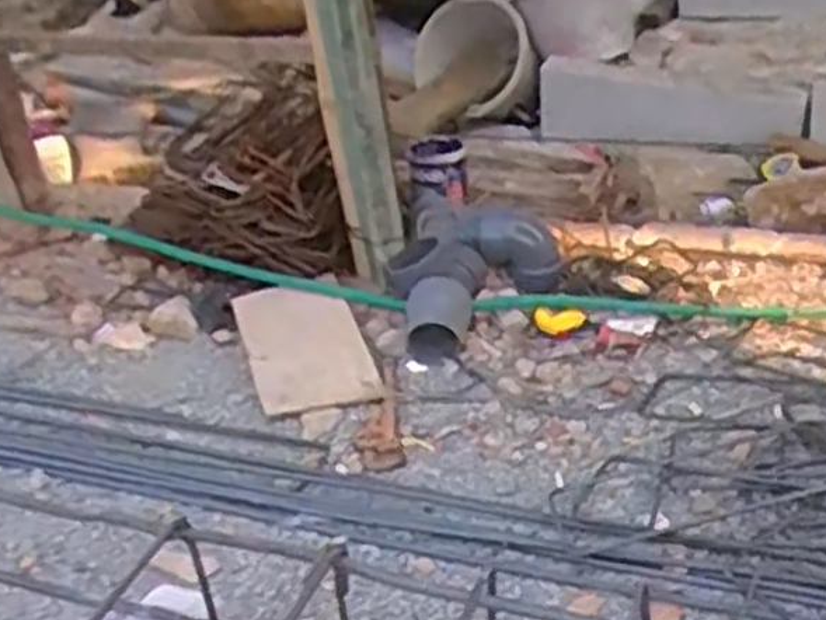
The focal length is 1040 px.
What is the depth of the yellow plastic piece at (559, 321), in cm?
160.6
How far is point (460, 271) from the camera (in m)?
1.510
